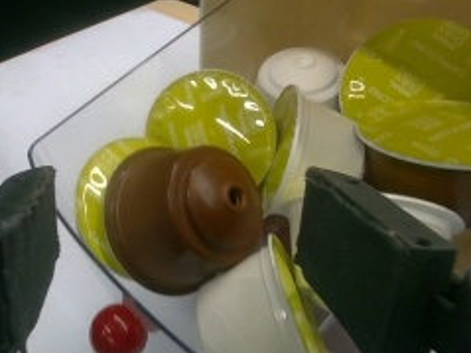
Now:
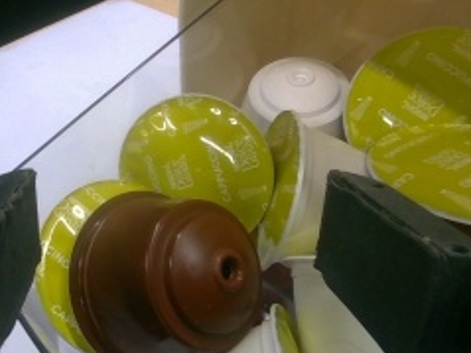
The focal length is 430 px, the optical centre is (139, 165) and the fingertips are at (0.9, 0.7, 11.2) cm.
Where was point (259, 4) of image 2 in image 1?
[269, 3]
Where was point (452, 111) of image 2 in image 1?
[431, 89]
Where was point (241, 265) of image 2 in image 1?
[245, 194]
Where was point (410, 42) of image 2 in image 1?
[397, 30]
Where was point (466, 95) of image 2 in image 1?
[443, 76]
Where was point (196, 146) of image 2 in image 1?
[211, 113]
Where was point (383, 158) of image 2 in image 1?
[369, 123]
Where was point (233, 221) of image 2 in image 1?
[239, 164]
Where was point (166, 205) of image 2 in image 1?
[185, 149]
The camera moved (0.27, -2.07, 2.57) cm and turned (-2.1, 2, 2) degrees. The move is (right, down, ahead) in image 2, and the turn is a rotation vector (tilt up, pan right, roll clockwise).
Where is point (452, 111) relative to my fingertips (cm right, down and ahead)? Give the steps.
Match in image 1: (431, 89)
Lens distortion: small
Corrected for the turn = (431, 89) rotated by (2.1, -2, -2) degrees = (409, 65)
Disparity in y = 65 - 111 = -46 px
Pixels from centre = 65 - 165 = -100 px
Depth = (focal length * move down - pixels from centre * move ahead) / disparity = (430 * (-2.07) - (-100) * 2.57) / (-46) = (-890.1 - (-257)) / (-46) = -633.1 / (-46) = 13.8 cm
Right of the camera: about 10.2 cm
Down from the camera: about -1.8 cm
Offset = (right, down, depth) - fingertips = (10.2, -1.8, 13.8) - (0.9, 0.7, 11.2) = (9.3, -2.5, 2.6) cm
Between the fingers? no
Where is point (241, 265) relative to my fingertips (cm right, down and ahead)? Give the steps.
Match in image 1: (245, 194)
Lens distortion: small
Corrected for the turn = (245, 194) rotated by (2.1, -2, -2) degrees = (230, 175)
Disparity in y = 175 - 265 = -90 px
Pixels from centre = 175 - 165 = 10 px
Depth = (focal length * move down - pixels from centre * move ahead) / disparity = (430 * (-2.07) - 10 * 2.57) / (-90) = (-890.1 - 25.7) / (-90) = -915.8 / (-90) = 10.2 cm
Right of the camera = (x - centre x) * depth / focal length = (241 - 139) * 10.2 / 430 = 2.4 cm
Down from the camera = (y - centre y) * depth / focal length = (265 - 165) * 10.2 / 430 = 2.4 cm
Offset = (right, down, depth) - fingertips = (2.4, 2.4, 10.2) - (0.9, 0.7, 11.2) = (1.5, 1.7, -1.0) cm
Between the fingers? maybe
